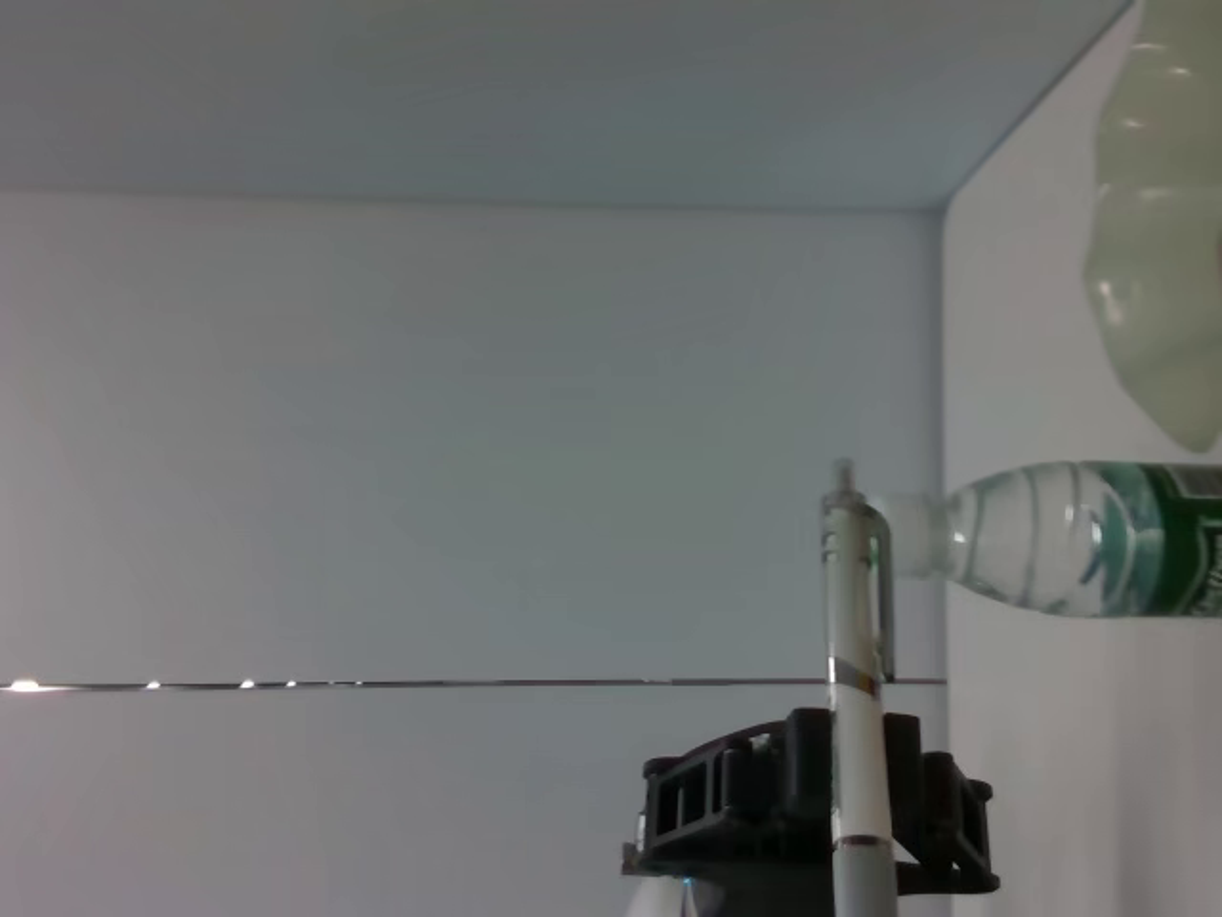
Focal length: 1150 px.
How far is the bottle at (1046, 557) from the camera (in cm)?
43.4
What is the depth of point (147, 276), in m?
0.897
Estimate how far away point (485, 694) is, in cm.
87.1
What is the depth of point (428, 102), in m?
0.743
